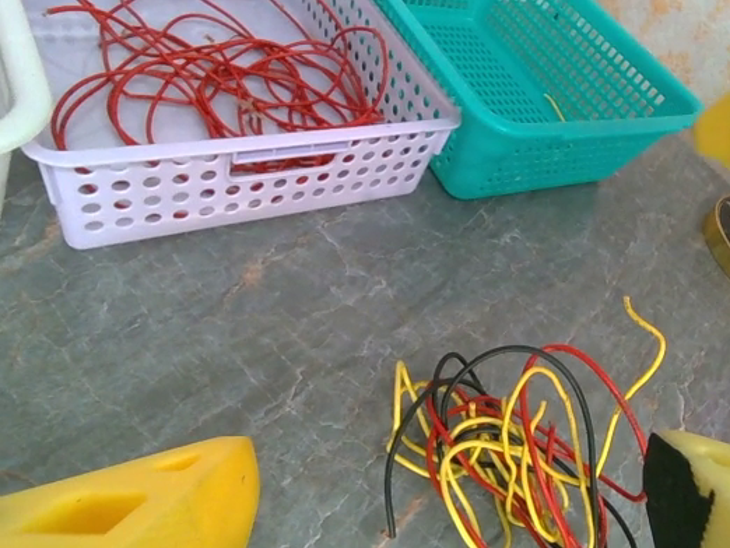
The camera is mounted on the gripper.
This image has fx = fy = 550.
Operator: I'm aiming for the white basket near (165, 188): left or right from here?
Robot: Left!
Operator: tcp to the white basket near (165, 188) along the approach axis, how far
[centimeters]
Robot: 21.6 cm.
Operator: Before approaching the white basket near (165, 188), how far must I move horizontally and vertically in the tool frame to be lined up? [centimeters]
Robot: 15.5 cm to the left; 2.4 cm down.
